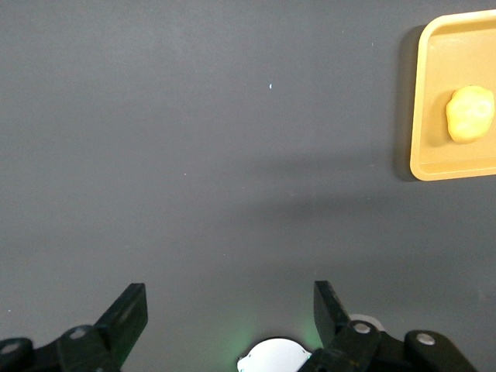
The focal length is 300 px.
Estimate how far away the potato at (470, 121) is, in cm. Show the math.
True span ~ 9.1 cm
Edge pixels: (470, 86), (470, 142)
Apparent span = 142 - 86 = 56 px
Distance from the camera = focal length * true span / apparent span = 300 * 9.1 / 56 = 48.8 cm
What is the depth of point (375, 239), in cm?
61.0
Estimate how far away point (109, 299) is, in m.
0.66
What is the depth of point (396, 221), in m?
0.60
